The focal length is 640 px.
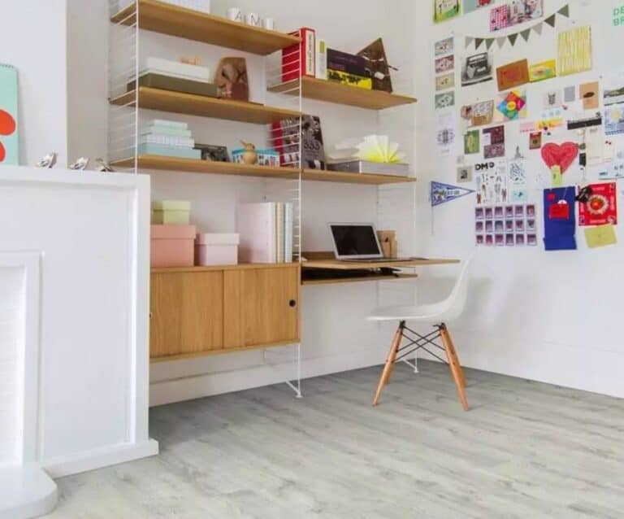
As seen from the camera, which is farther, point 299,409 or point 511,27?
point 511,27

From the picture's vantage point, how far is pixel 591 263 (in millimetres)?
3484

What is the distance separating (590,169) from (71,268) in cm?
268

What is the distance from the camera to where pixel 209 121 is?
3412 millimetres

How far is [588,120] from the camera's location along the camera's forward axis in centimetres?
346

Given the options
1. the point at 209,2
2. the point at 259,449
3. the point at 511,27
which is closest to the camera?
the point at 259,449

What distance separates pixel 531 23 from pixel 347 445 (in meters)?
2.68

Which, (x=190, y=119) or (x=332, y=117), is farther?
(x=332, y=117)

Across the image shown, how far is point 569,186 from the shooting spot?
3.55 m

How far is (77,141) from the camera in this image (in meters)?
2.98

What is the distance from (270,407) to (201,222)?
102 cm

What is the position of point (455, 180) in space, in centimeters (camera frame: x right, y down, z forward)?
(93, -51, 416)

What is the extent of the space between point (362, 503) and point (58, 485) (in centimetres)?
103

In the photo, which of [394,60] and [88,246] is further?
[394,60]

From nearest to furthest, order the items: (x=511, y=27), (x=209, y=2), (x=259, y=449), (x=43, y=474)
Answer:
(x=43, y=474)
(x=259, y=449)
(x=209, y=2)
(x=511, y=27)

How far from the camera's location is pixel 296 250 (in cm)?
366

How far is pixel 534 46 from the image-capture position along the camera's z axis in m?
3.74

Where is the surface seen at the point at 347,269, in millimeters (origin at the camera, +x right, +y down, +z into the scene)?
(202, 58, 3662)

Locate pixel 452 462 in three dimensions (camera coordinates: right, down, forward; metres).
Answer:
(0.52, 0.75, 2.38)

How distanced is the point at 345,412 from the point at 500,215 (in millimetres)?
1623

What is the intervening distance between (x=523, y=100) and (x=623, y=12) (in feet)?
2.23

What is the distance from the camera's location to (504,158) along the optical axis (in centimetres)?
387

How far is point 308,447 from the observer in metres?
2.55
